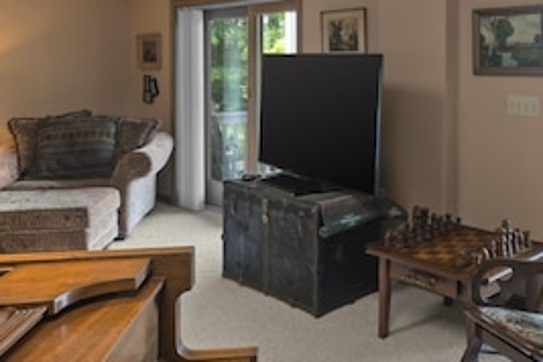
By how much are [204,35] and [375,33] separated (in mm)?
2371

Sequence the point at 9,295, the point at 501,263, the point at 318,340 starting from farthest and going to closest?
the point at 318,340, the point at 501,263, the point at 9,295

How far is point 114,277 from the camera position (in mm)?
1526

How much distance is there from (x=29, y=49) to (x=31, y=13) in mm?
345

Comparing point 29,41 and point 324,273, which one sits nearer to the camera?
point 324,273

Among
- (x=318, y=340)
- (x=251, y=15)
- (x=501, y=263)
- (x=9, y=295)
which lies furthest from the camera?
(x=251, y=15)

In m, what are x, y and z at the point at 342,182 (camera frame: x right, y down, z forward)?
(0.43, 0.00, 3.64)

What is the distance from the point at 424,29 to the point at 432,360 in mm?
1861

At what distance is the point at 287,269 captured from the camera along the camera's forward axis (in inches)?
148

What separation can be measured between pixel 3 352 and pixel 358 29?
348 centimetres

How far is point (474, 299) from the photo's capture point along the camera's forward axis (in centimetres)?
261

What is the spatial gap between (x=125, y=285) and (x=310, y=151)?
249 cm

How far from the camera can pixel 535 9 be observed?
3.04 m

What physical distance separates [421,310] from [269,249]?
980mm

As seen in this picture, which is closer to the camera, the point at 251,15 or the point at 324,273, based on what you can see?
the point at 324,273

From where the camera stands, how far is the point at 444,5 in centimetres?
340

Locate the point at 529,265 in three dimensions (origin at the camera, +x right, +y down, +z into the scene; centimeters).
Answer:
(110, 37, 255)

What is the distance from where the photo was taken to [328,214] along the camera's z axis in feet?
11.6

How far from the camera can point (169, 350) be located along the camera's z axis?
1.57 m

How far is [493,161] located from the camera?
3417 mm

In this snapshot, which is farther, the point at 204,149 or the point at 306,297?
the point at 204,149

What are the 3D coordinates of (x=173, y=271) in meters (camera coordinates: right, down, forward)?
(-0.22, 0.21, 1.61)

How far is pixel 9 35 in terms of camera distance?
20.1 ft
